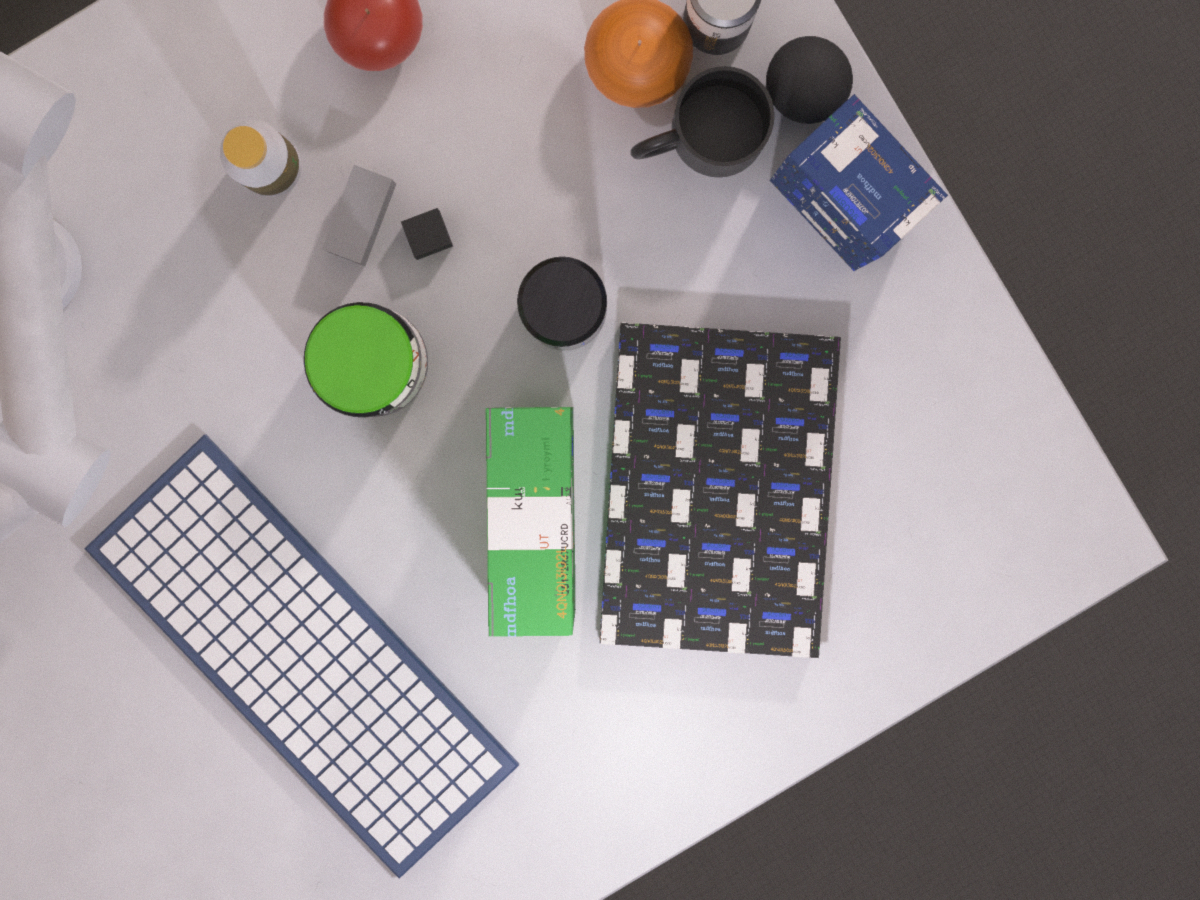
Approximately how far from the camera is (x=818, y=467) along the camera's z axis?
166.1 centimetres

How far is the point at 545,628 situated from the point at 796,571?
25.2cm

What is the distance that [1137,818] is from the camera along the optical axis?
2352 mm

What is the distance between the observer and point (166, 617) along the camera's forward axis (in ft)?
5.503

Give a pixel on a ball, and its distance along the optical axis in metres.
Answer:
(809, 79), 1.616 metres

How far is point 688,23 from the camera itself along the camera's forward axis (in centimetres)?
162.7

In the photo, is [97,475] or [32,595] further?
[32,595]

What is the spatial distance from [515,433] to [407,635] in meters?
0.267

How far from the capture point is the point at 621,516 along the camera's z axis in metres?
1.662

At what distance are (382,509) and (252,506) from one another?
0.101 meters

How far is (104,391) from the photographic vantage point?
1.688m

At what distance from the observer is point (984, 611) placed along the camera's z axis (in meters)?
1.691

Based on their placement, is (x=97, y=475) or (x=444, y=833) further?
(x=444, y=833)

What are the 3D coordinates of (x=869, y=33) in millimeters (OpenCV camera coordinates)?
(293, -453, 2333)

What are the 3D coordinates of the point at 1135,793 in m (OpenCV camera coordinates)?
(0.587, 0.377, 2.351)

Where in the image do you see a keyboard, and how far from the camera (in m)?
[302, 656], 1.678 m

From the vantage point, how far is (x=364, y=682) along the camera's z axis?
167.5 cm

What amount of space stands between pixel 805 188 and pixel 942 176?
811 millimetres
